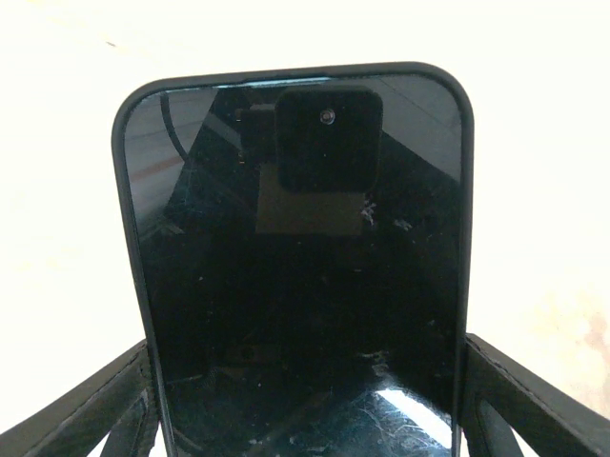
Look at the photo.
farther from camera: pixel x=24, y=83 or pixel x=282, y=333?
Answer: My answer is pixel x=24, y=83.
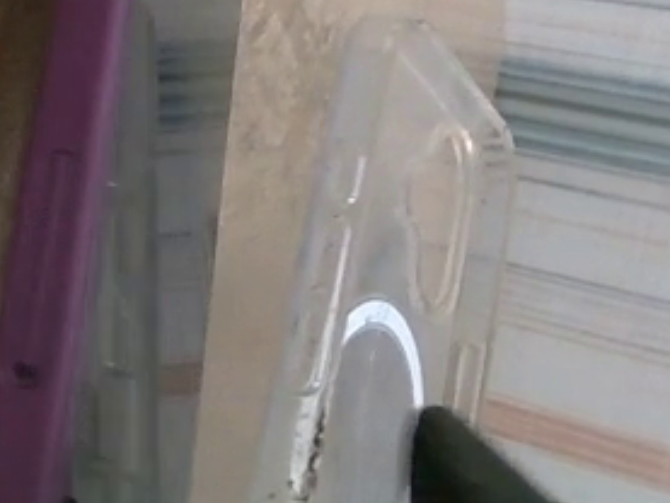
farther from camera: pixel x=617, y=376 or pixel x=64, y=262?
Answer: My answer is pixel x=617, y=376.
